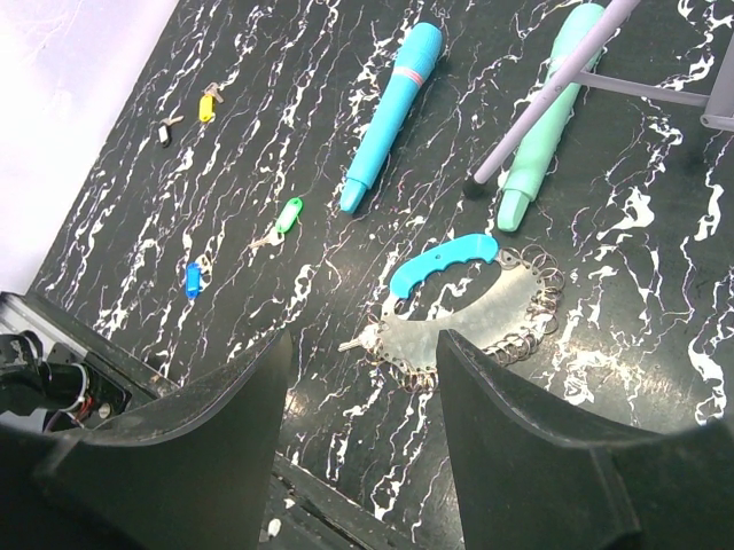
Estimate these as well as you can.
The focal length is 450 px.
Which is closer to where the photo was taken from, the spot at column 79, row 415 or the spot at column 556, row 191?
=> The spot at column 556, row 191.
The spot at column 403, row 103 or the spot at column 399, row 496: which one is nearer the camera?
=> The spot at column 399, row 496.
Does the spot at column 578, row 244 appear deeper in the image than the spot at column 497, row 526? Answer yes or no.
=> Yes.
